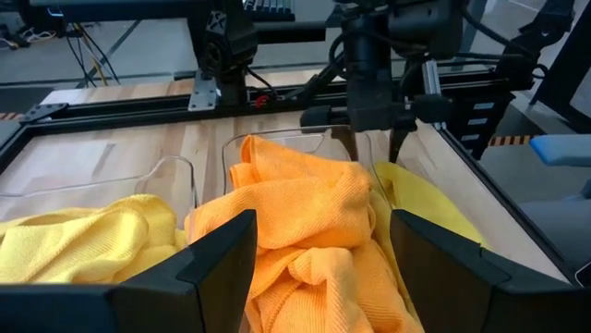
What's the camera depth reading for point <362, 253>? Use centimeters.
Answer: 26.2
Which has the lower depth value, point <498, 258> or point <517, 219>?
Answer: point <498, 258>
Could you estimate how far point <145, 190> is from the camera? Use centimeters.
Answer: 43.1
Find the distance between point <105, 92> and the camera. Use centimeters.
Answer: 63.4
Work out how far point <145, 190> is from point <517, 219>. Use centimeters.
Answer: 50.9
In this picture, how far from the camera is point <472, 281>? Use centimeters.
Answer: 6.3
Tell me the distance between point <362, 253> and point <498, 258>. Use centimeters.
Answer: 20.1
